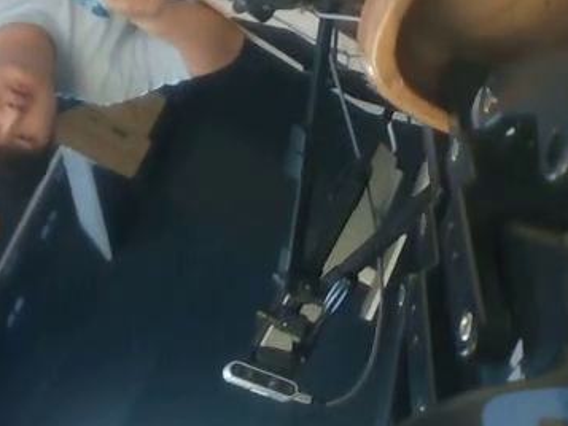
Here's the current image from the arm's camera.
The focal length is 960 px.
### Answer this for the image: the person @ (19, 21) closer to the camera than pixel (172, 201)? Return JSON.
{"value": true}

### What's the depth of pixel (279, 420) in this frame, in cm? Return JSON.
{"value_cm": 220.1}

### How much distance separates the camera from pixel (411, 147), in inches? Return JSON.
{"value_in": 66.5}

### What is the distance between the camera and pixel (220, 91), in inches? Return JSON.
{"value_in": 127.8}

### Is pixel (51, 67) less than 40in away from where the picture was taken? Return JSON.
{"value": false}

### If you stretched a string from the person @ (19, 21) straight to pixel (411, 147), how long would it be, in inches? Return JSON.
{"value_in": 28.1}

